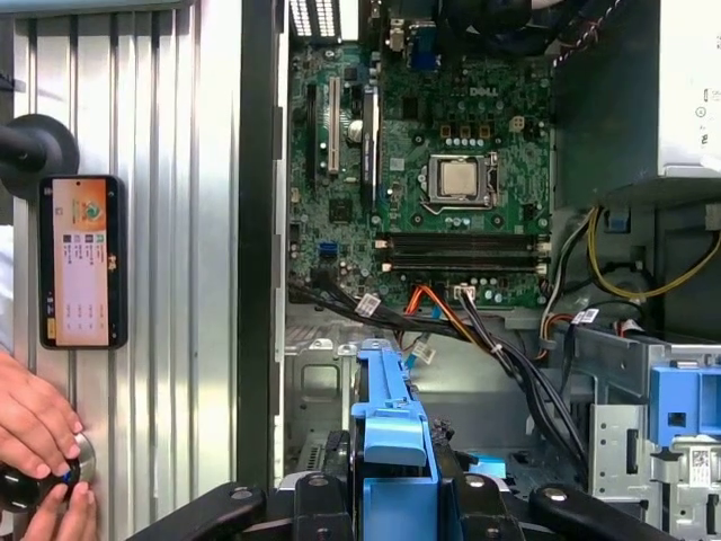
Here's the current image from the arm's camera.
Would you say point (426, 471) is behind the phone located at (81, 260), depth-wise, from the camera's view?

No.

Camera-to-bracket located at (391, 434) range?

13.0 centimetres.

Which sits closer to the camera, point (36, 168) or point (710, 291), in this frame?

Point (710, 291).

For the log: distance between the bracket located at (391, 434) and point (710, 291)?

35.6 centimetres.

